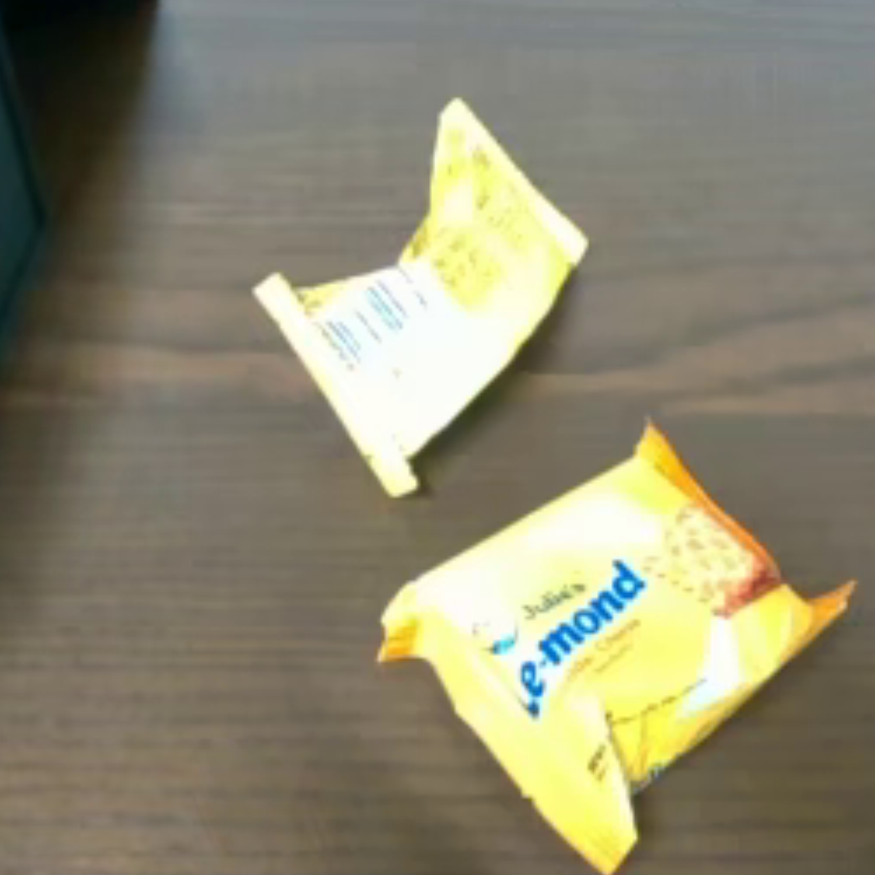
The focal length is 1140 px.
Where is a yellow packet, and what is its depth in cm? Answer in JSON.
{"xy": [614, 617], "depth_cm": 20.6}
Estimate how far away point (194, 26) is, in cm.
41.8
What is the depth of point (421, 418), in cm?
25.4
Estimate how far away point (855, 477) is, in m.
0.27
